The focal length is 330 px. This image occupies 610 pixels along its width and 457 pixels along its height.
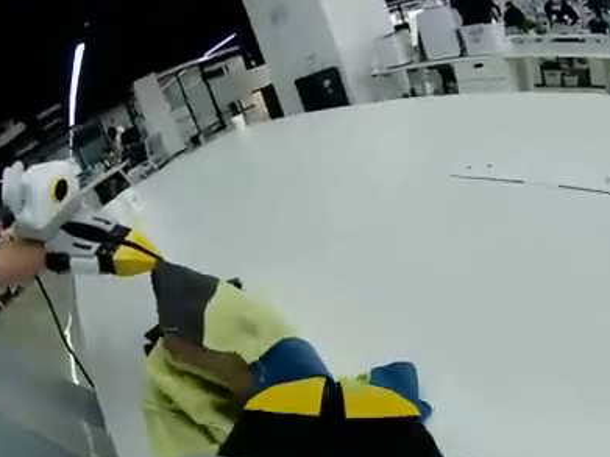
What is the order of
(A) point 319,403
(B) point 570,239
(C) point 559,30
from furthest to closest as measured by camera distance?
(C) point 559,30, (B) point 570,239, (A) point 319,403

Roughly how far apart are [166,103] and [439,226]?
601.9 cm

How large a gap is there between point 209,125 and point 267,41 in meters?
3.00

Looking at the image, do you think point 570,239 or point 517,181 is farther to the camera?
point 517,181

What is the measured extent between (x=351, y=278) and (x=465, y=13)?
441.0 centimetres

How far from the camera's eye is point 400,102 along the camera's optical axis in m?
1.06

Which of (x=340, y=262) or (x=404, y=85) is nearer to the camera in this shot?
(x=340, y=262)

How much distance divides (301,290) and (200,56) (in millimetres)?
6250

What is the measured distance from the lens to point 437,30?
6.255 feet

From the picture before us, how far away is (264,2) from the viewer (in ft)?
8.85

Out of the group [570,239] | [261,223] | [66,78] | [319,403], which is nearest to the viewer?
[319,403]

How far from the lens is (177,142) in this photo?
17.920ft

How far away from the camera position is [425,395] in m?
0.20

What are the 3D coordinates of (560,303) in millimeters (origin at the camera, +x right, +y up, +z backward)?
(214, -65, -211)

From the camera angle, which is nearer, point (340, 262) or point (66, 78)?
point (340, 262)

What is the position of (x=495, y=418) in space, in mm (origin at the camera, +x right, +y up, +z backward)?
(122, -126, -162)

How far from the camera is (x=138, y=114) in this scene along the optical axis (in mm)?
5280

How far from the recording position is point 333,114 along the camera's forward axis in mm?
1231

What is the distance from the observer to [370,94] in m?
2.74

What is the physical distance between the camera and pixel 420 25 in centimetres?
196.4

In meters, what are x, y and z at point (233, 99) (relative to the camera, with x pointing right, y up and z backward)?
(-1.303, 2.299, -5.461)

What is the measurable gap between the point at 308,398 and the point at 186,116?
6.14 meters

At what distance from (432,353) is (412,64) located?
245.0 centimetres
